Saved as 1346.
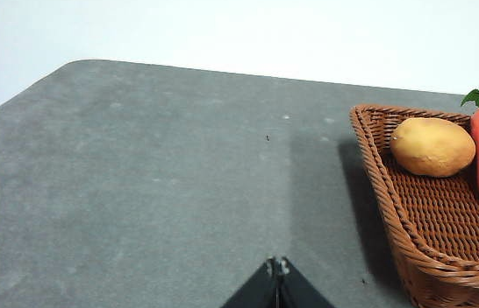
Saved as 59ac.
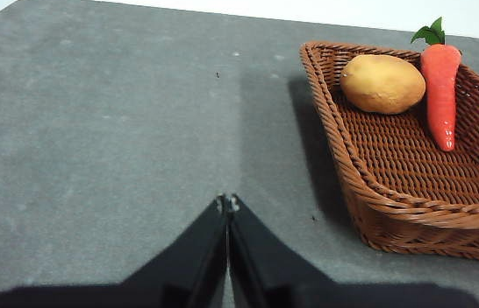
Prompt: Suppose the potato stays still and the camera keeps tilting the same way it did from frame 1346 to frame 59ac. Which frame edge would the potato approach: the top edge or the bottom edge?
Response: the top edge

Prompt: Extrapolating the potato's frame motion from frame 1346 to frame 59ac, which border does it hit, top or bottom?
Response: top

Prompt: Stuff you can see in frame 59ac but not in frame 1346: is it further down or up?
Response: down

